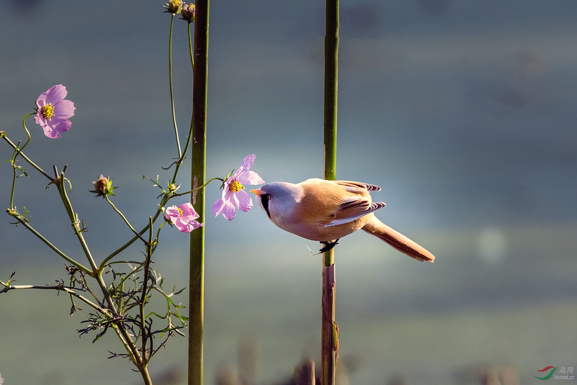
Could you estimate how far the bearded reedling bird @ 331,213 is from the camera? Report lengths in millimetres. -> It's about 524 millimetres away.
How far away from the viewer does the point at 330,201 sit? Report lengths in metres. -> Approximately 0.526 metres.
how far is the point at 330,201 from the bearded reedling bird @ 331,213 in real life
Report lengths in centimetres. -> It's about 0.9 centimetres.
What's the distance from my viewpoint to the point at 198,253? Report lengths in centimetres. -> Somewhere near 54.4 centimetres.
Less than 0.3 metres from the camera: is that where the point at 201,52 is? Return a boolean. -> false
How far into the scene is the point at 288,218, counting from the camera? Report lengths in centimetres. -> The camera is 51.6 centimetres from the point at 288,218.
